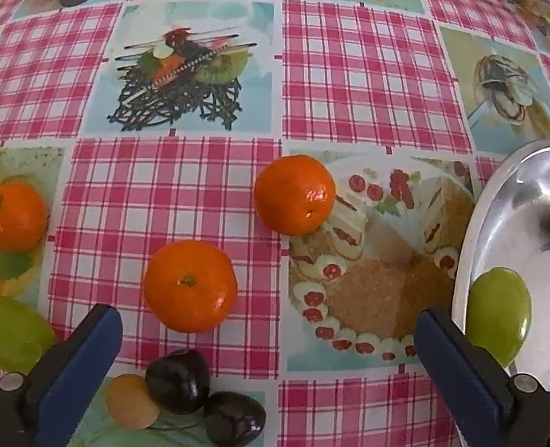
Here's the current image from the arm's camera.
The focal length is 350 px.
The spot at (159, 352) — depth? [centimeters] Looks like 15.2 cm.
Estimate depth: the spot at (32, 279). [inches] The spot at (32, 279) sits about 6.1 in away.
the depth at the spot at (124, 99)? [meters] Around 0.189 m.
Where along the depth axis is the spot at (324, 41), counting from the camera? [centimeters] The spot at (324, 41) sits about 21.0 cm away.
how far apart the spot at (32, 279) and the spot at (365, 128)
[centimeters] Around 20.5 cm, point to point.
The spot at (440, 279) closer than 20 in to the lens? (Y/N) Y
